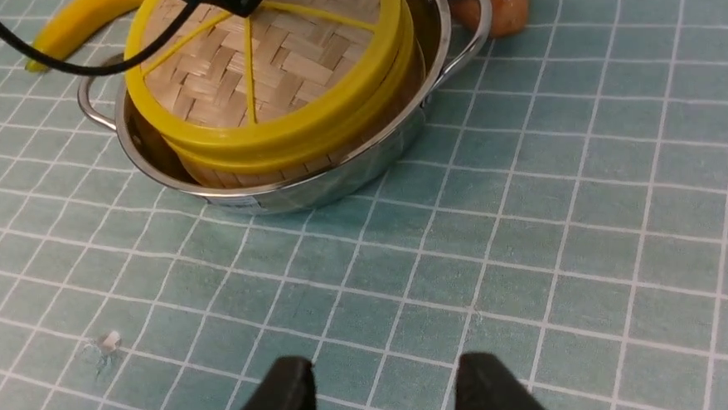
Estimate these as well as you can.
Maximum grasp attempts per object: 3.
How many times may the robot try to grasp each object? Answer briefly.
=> 3 attempts
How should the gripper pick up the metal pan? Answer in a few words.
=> By a side handle, keeping it level.
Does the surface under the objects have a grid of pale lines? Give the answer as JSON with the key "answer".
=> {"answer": "yes"}
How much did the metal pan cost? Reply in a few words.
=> Can't tell from the photo.
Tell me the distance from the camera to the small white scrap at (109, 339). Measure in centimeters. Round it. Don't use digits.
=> Fifty-nine centimetres.
